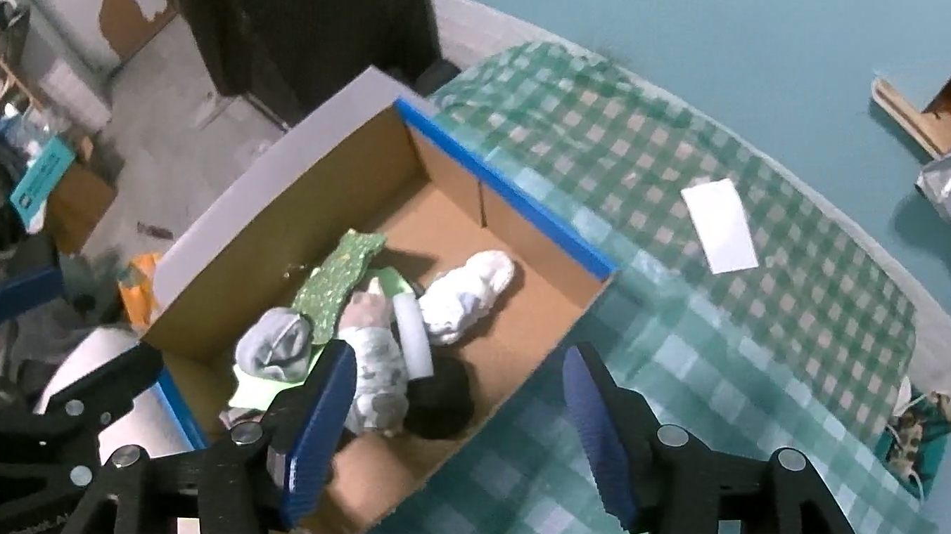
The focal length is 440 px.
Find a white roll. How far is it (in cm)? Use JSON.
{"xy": [413, 335], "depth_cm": 31.7}
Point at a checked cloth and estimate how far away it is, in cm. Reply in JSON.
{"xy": [689, 349], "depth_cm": 33.8}
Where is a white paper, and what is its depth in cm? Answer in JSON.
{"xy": [721, 226], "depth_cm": 70.7}
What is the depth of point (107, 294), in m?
1.225
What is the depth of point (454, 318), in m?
0.324
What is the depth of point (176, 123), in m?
1.519
